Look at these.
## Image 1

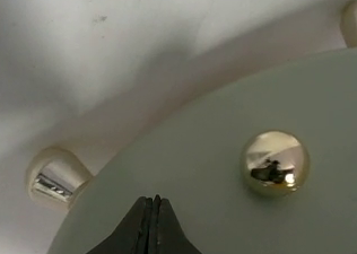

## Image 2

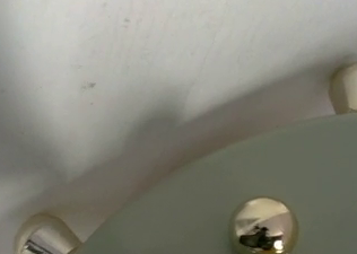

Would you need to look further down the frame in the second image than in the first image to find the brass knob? yes
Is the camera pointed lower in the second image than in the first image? no
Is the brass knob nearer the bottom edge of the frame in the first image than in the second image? no
